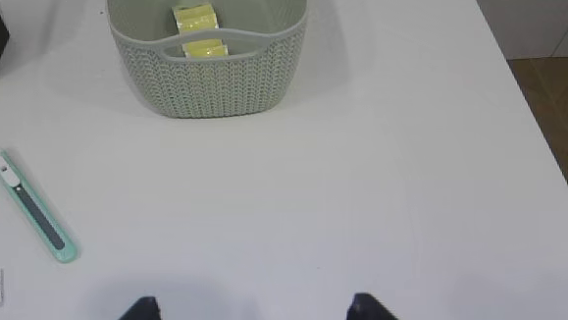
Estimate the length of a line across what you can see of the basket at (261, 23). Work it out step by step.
Real size: about 13.5 cm
Edges: (121, 54), (299, 54)
Size in the image = 299 - 121 = 178 px
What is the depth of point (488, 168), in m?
0.39
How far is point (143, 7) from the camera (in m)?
0.47
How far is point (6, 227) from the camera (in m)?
0.36
